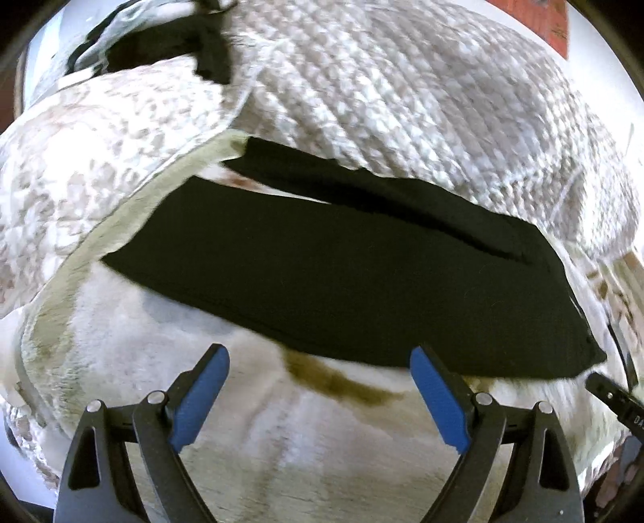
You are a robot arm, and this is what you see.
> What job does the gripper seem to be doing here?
It seems to be handling or folding a piece of clothing on a bed.
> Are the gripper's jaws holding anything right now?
No, nothing is between the jaws.
> When you look at this picture and think about how far things are from the camera, which would you say is nearer, the white fluffy blanket @ column 306, row 435 or the spot @ column 342, row 386?
The white fluffy blanket.
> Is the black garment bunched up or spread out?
It is spread out mostly flat, with its two long sections partly overlapping.
> please estimate depth for the spot at column 146, row 201
Roughly is fine. Spell it out.
Twenty centimetres.
> Pick the nearer of the spot at column 226, row 314 and the spot at column 403, row 186.
The spot at column 226, row 314.
